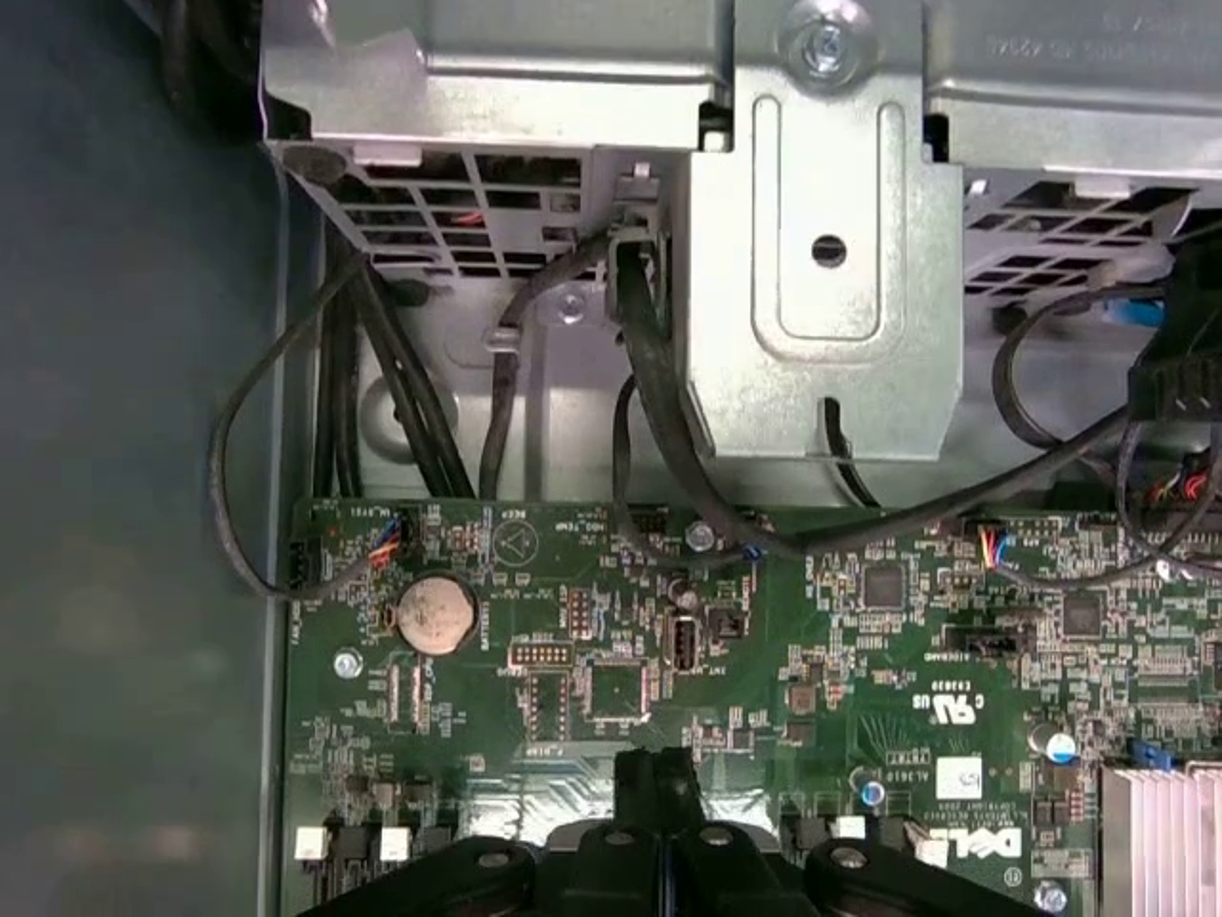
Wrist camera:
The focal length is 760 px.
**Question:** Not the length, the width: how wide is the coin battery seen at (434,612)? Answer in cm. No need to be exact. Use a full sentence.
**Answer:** The width of the coin battery seen at (434,612) is 2 cm.

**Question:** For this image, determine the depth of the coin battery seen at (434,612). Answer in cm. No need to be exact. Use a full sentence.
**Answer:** Looking through the camera, the coin battery seen at (434,612) is about 20 cm away.

